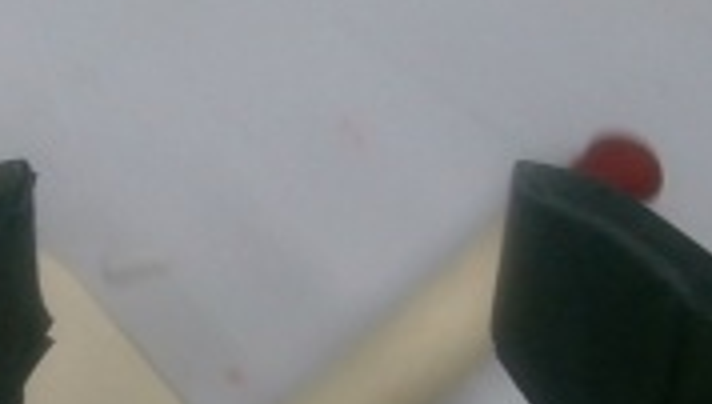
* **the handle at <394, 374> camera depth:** 19.8 cm.
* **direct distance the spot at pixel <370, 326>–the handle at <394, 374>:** 1.6 cm.
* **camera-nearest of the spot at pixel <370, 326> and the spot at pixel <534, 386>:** The spot at pixel <534, 386>.
